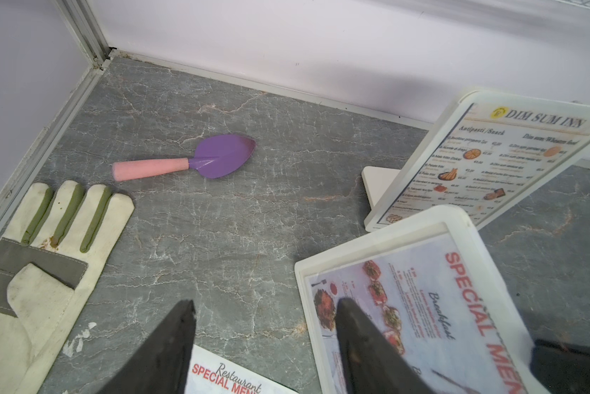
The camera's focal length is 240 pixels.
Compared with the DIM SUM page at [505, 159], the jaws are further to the left in the image.
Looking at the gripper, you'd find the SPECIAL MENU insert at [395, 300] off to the right in this shot.
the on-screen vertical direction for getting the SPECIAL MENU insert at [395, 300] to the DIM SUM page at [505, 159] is up
